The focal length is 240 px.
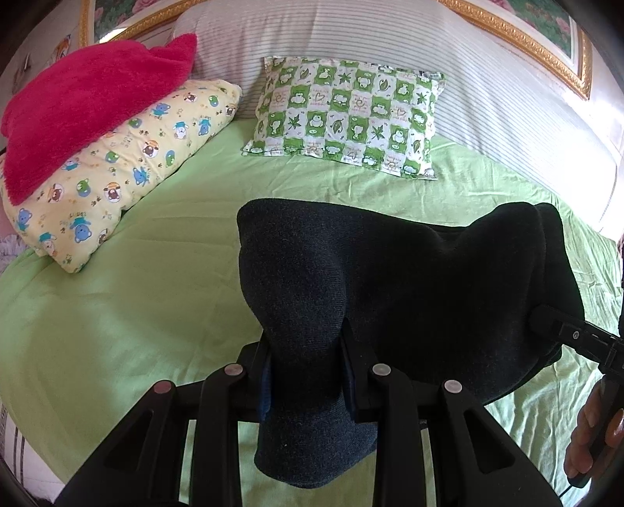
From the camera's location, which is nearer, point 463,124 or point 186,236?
point 186,236

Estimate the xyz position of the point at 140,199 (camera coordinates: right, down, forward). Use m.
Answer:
(-0.275, -0.104, 0.319)

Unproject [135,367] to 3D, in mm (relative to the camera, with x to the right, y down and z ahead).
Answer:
(-162, 100, 167)

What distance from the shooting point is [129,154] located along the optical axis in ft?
0.886

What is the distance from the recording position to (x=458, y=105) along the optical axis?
13.35 inches

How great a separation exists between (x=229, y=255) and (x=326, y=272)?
0.176 meters

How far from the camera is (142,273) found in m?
0.236

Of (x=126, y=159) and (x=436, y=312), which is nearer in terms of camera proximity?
(x=436, y=312)

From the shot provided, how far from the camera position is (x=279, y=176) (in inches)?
14.31

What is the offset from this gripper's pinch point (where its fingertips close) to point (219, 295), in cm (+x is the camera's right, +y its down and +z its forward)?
(-8.7, -0.2, 9.7)

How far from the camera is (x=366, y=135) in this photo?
0.351 meters

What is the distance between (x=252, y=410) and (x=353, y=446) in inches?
2.40

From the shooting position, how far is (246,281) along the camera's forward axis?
0.116 m

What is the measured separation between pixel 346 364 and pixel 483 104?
555mm

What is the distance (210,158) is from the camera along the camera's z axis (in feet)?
1.285

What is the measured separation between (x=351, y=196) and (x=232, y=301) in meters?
0.224

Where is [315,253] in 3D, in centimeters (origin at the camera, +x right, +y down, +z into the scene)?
(0.4, -0.4, 11.6)

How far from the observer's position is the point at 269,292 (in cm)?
10.8

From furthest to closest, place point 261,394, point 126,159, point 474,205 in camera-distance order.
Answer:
point 474,205, point 126,159, point 261,394

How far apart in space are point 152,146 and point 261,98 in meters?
0.226

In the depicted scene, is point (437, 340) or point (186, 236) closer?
point (437, 340)

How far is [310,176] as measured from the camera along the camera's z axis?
0.366 m

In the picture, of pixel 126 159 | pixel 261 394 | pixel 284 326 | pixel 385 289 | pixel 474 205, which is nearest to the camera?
pixel 261 394

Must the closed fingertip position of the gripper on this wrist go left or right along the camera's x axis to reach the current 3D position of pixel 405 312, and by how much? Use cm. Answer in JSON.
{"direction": "right", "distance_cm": 5.5}

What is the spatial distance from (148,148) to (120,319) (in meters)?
0.274

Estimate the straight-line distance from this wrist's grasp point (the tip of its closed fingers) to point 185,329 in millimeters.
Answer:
138

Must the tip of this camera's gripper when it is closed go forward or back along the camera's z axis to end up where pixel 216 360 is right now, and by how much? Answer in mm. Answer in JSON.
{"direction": "forward", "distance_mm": 55}
